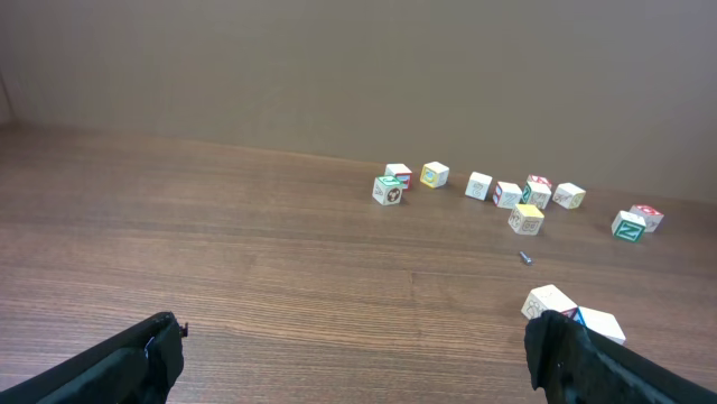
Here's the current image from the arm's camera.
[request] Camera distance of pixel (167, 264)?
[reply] 13.8in
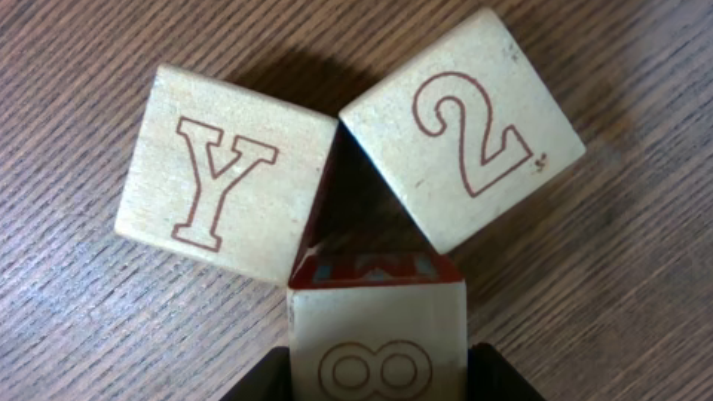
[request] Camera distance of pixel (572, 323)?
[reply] 4.4in
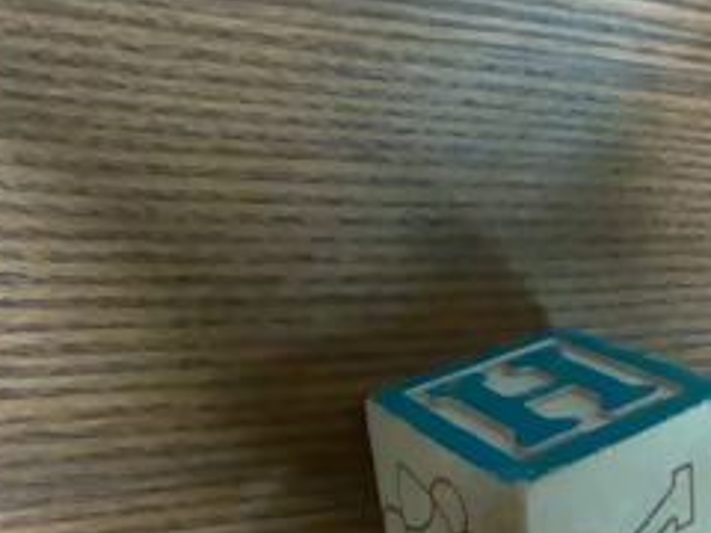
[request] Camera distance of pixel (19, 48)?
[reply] 3.5in
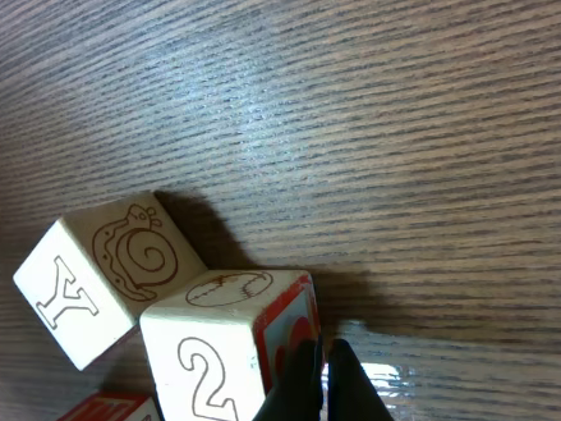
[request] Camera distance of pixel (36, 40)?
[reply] 5.1in
